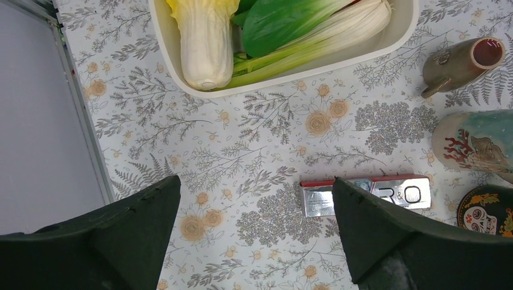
fingertip-to-small brown mug lateral offset: Right by 27.5 centimetres
the handle at (430,90) camera depth: 38.5 centimetres
left or right from the jaws to the handle at (430,90): Right
fingertips to the small brown mug along approach axis: 22.4 centimetres
